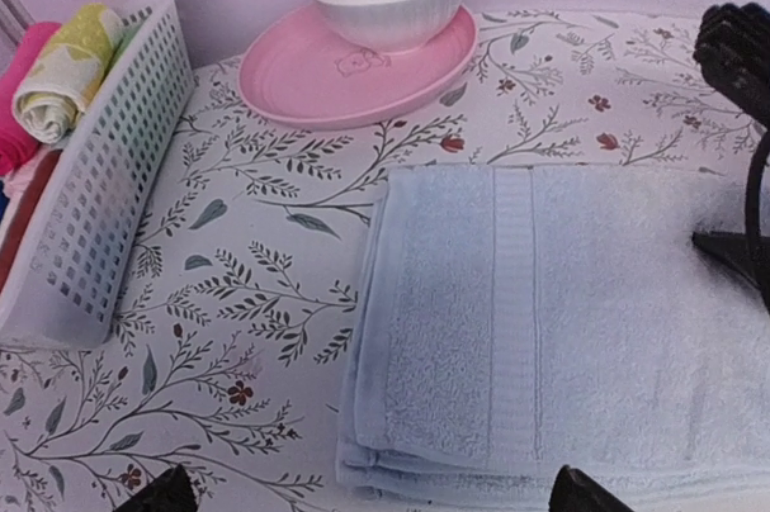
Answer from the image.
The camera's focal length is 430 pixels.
Q1. I'm trying to figure out which is closer to the gripper's fingertips, the basket at 55,304 or the towel at 58,90. Which is it?
Options: the towel | the basket
A1. the basket

Q2. which direction does the towel at 58,90 need to be dragged to reach the bowl at 382,17, right or left?
Options: right | left
A2. right

Q3. Toward which side of the frame must the towel at 58,90 be moved to get to the plate at 306,77? Say left or right.
Options: right | left
A3. right

Q4. So the gripper's too close to the plate at 306,77 — which way should it move in the image, up or down?
Options: down | up
A4. down

Q5. The bowl at 382,17 remains still. In the picture, must the basket at 55,304 travel down or up to get to it?
Options: down | up
A5. up

Q6. If the gripper picked up the basket at 55,304, would it bring it closer to the camera or farther from the camera to place it at the plate at 306,77?
Options: farther | closer
A6. farther

